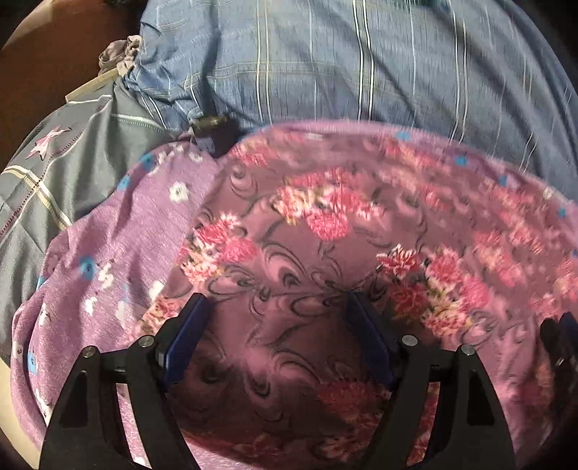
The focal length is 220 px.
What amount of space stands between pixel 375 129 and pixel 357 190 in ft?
0.525

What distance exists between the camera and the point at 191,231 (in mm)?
150

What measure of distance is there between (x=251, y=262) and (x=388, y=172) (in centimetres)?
13.3

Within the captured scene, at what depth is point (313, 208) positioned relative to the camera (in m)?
0.138

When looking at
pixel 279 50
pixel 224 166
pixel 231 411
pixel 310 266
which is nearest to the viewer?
pixel 231 411

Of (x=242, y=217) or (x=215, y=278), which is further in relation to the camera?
(x=242, y=217)

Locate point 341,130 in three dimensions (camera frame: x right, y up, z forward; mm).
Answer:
(79, 132, 249)

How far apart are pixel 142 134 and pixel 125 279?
0.752ft

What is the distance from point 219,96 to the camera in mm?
280

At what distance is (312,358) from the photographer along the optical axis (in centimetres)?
9.5

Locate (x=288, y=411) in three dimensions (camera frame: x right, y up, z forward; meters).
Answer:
(0.005, -0.079, 0.077)

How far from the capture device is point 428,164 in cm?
19.1

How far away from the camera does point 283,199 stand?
145 millimetres

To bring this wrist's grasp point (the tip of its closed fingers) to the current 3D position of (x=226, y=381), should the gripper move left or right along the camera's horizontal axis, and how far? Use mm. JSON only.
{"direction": "left", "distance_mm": 24}

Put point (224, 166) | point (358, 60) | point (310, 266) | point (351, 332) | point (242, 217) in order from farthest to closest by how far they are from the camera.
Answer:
point (358, 60), point (224, 166), point (242, 217), point (310, 266), point (351, 332)

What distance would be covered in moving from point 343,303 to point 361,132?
0.218m

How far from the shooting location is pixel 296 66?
23.5cm

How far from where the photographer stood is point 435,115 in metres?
0.207

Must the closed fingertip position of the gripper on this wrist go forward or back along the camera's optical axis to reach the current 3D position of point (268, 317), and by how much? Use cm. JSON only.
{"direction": "back", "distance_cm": 1.9}

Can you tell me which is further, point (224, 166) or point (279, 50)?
point (279, 50)

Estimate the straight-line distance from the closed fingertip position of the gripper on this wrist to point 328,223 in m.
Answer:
0.052

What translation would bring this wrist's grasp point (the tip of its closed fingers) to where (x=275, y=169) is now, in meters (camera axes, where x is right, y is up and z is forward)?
(-0.002, 0.086, 0.034)

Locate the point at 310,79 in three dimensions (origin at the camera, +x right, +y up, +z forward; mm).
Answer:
(44, 207, 239)

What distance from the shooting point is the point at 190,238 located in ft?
0.484

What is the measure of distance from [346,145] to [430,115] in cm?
14.8

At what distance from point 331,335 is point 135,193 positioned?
232mm

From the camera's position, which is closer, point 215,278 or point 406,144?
point 215,278
